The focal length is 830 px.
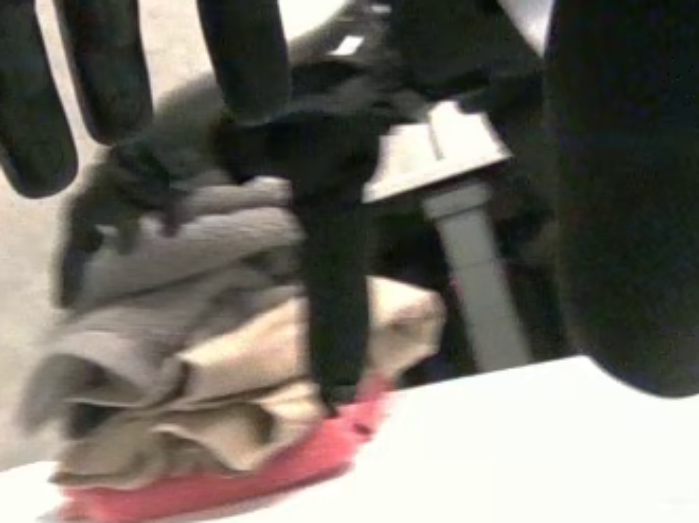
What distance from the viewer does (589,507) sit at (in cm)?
37.6

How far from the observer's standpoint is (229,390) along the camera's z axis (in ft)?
1.56

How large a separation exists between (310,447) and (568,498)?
158 millimetres

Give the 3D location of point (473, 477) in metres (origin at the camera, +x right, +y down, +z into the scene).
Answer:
(0.063, 0.113, 0.442)

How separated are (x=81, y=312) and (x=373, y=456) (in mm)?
202

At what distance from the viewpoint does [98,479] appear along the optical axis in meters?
0.50

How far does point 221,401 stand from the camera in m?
0.48

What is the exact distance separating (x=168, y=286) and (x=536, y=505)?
0.25 m

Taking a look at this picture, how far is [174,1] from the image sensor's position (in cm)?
141.8

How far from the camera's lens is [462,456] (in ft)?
1.57

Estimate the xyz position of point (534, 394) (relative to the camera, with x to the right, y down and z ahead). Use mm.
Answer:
(116, 86, 552)

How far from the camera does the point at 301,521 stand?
443 mm

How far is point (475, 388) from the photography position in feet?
1.99

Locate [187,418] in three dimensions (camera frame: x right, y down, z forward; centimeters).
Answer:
(-9.4, 9.1, 47.1)

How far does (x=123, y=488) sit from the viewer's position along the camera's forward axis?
1.634ft
